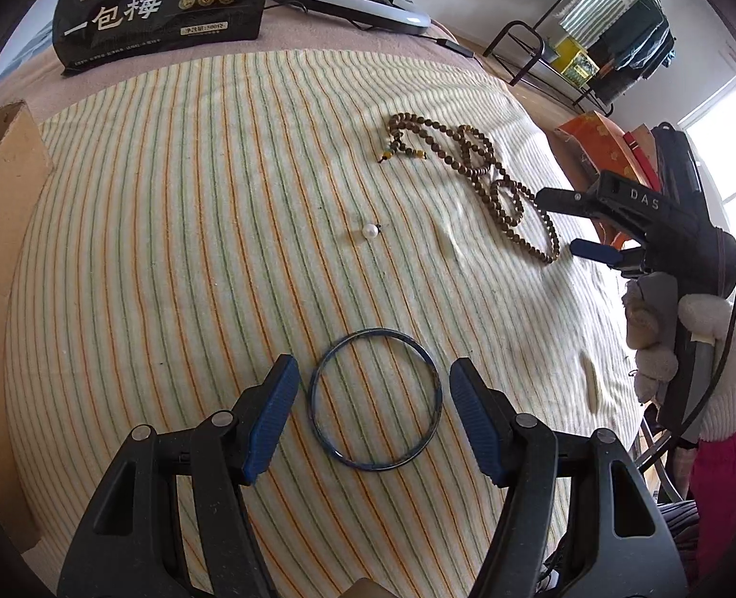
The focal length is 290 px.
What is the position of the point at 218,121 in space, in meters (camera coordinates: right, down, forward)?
(-0.096, -0.112, 0.144)

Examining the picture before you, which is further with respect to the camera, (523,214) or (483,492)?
(523,214)

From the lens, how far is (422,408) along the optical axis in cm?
14.3

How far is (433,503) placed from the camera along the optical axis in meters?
0.128

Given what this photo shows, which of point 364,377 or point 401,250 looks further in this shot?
point 401,250

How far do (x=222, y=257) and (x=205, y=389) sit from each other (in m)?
0.061

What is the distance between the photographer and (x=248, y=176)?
5.60 inches

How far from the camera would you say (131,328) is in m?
0.101

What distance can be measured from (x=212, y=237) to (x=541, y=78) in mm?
2631

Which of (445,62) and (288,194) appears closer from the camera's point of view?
(288,194)

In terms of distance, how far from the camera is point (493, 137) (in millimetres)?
243

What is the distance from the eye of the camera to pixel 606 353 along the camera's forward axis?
0.740ft

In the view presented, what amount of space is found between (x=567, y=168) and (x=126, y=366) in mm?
1592

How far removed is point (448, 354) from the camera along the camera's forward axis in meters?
0.158

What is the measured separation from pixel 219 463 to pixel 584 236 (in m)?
0.370

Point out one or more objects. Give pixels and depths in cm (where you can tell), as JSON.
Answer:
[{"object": "small white pearl", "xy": [369, 231], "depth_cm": 15.5}, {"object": "thin blue bangle", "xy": [314, 404]}, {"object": "white ring light", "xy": [371, 4]}, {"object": "striped towel", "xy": [179, 223], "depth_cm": 12.2}, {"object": "black snack bag", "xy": [156, 24]}, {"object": "cardboard box", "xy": [13, 223]}]

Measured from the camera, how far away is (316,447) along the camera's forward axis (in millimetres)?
119

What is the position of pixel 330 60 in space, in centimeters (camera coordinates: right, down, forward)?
(-3.5, -21.3, 19.9)
